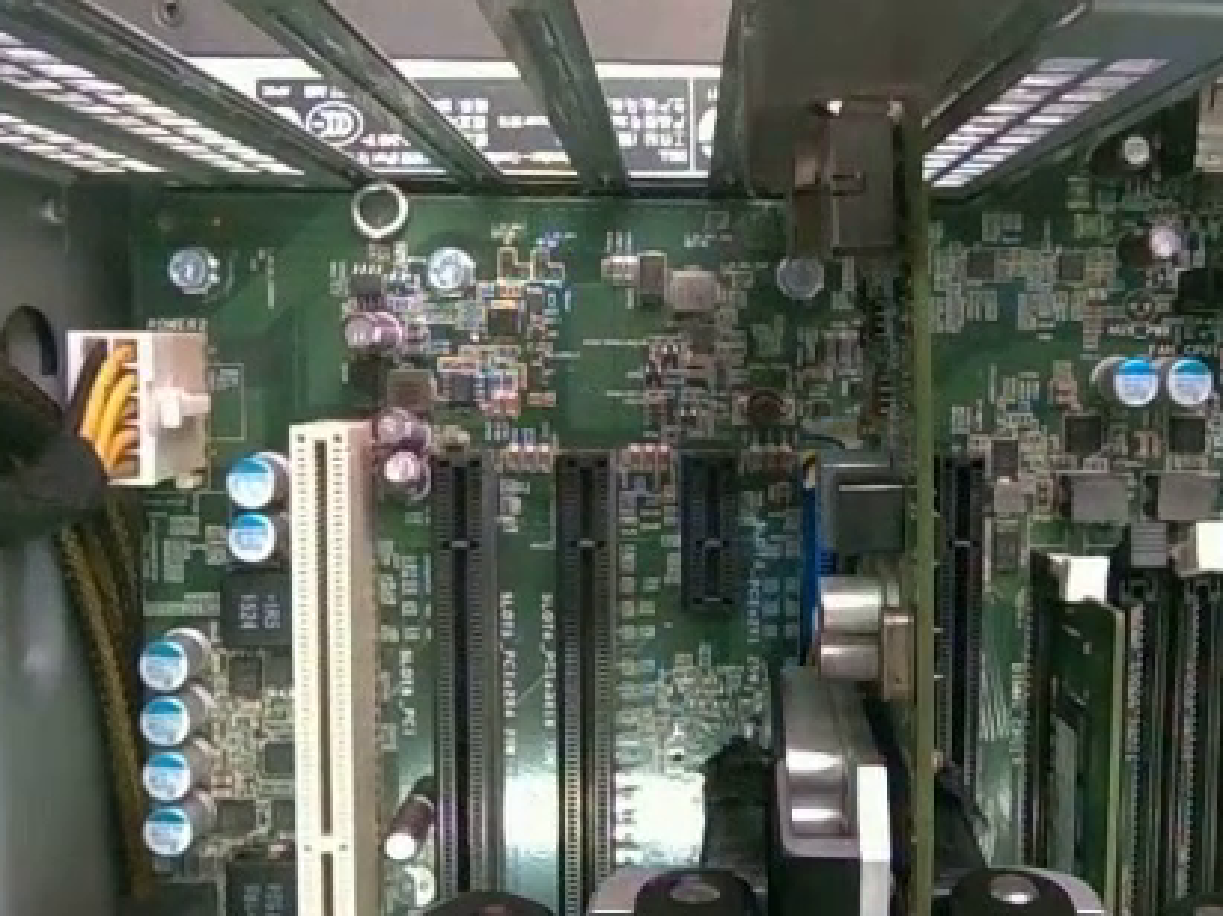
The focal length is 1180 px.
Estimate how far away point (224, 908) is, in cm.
19.5
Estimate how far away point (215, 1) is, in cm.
9.8
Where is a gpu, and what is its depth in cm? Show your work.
Location: (846, 852)
Edges: (768, 899), (890, 894)
Size in pixels = sqrt((890 - 768)^2 + (899 - 894)^2) = 122 px
Physical size: about 1.2 cm
Distance from the camera = focal length * physical size / size in pixels = 1180 * 1.2 / 122 = 11.6 cm
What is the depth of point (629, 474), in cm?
19.8
